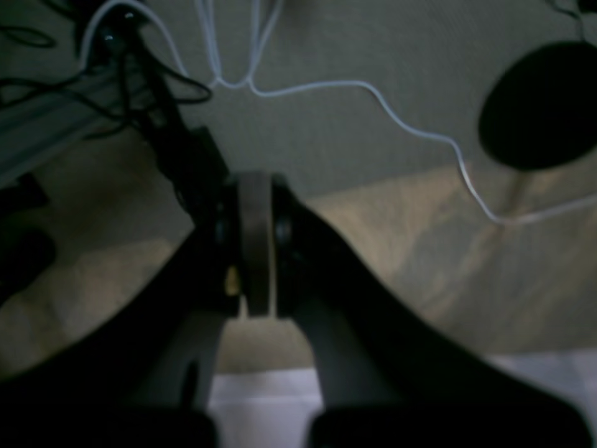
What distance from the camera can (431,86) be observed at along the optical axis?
611 millimetres

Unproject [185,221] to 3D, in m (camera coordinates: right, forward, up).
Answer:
(-0.266, 0.774, 0.007)

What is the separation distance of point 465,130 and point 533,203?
218 millimetres

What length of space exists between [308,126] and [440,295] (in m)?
0.527

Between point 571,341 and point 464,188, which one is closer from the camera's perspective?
point 464,188

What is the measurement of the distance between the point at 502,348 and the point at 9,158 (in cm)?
109.4

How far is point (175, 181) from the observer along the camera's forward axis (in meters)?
0.677

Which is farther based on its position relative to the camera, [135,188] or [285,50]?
[135,188]

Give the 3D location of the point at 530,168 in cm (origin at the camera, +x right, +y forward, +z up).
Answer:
(43.3, 68.3, 10.4)

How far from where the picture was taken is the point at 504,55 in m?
0.583

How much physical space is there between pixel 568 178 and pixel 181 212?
2.560 ft

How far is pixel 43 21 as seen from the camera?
52.0cm

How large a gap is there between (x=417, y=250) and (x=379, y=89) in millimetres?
369

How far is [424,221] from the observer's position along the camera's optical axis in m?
0.758

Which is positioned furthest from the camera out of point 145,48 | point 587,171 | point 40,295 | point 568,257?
point 40,295

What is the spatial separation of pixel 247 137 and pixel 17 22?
428 mm

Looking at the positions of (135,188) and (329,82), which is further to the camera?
(135,188)

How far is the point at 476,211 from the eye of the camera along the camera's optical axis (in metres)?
0.738

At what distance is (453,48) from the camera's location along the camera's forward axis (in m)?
0.578

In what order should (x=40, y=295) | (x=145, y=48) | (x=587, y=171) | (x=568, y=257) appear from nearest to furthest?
(x=145, y=48), (x=587, y=171), (x=568, y=257), (x=40, y=295)

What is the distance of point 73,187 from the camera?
0.723 meters

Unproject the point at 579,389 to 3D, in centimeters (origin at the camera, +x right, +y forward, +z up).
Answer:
(66.4, 86.7, -39.5)

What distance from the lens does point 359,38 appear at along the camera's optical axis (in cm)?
57.2
